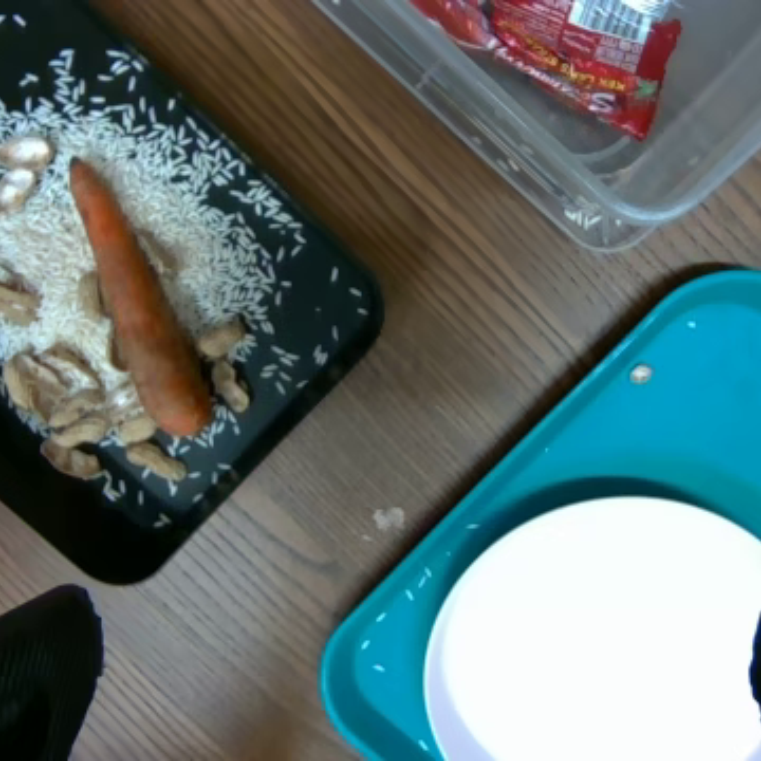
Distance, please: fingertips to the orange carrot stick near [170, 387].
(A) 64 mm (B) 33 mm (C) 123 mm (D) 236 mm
D
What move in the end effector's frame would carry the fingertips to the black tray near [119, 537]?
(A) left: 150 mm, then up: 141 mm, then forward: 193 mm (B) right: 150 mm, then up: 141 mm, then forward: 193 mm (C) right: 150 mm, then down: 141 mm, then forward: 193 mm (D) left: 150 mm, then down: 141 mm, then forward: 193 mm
D
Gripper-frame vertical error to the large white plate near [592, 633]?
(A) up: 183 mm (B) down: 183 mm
B
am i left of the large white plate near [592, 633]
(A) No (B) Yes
B
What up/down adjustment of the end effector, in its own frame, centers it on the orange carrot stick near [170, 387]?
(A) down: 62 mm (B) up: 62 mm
A
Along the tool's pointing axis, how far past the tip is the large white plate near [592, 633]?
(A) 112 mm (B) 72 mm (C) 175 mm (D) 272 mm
C
